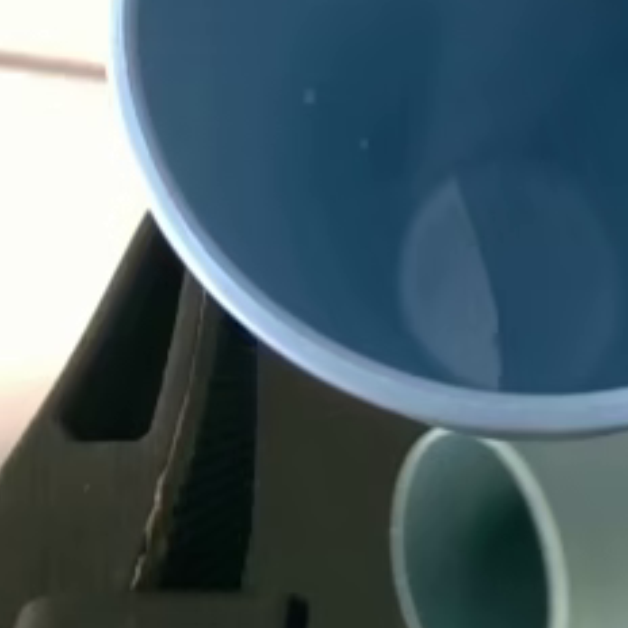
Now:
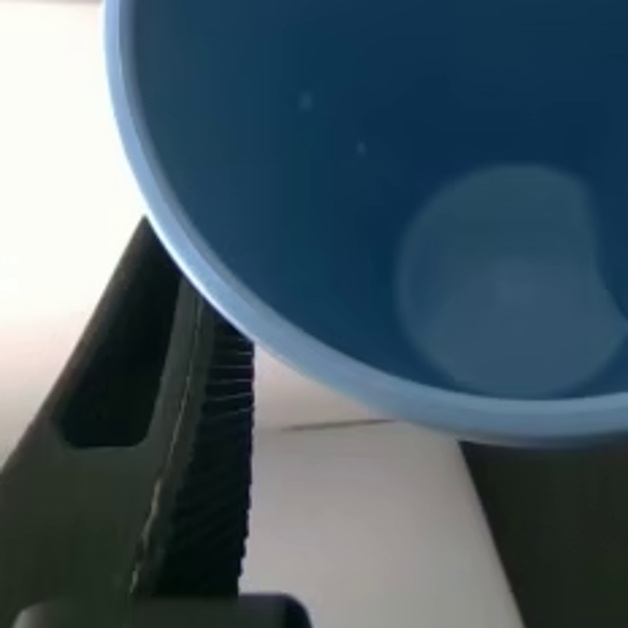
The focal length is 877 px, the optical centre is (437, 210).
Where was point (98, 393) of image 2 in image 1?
on the gripper
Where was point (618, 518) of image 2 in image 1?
[326, 606]
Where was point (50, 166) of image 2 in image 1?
out of view
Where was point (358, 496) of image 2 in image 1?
hidden
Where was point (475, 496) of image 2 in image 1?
hidden
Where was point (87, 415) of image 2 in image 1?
on the gripper
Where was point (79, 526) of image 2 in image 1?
on the gripper
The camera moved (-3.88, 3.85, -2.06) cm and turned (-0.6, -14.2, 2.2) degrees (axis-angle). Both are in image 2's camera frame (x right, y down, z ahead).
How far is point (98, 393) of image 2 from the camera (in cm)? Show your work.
Same point in image 1: it moves with the camera, so can't triangulate
Estimated depth ≈ 8.5 cm
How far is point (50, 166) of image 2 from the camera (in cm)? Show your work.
Same point in image 1: out of view, so can't triangulate
Estimated depth ≈ 54.5 cm
